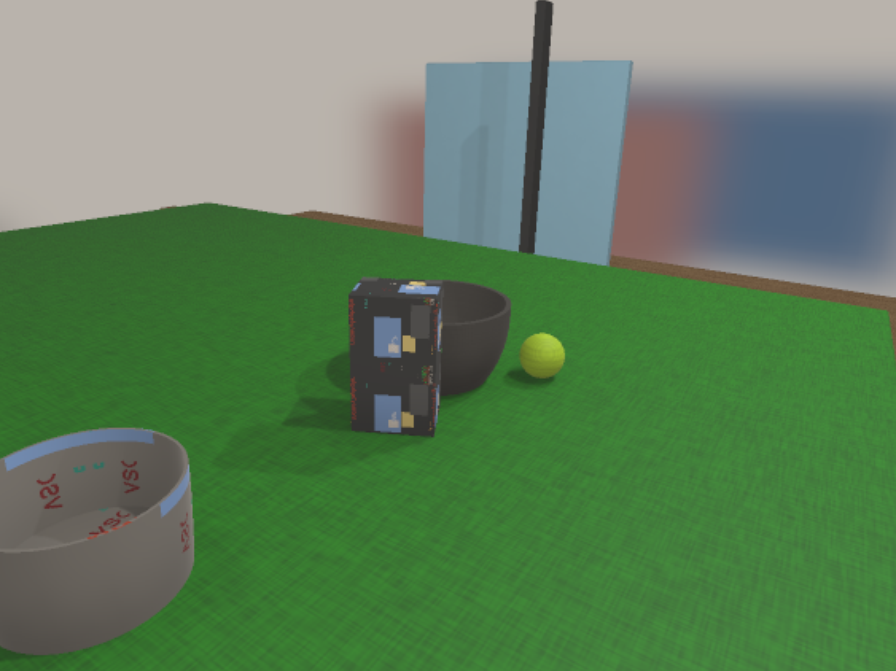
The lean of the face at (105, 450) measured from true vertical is 2 degrees.
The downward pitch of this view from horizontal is 21 degrees.
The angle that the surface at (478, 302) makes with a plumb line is 4 degrees.
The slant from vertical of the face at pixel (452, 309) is 8 degrees.
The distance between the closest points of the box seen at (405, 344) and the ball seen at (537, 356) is 9.3cm.
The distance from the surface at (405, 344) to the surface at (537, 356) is 15.0cm.
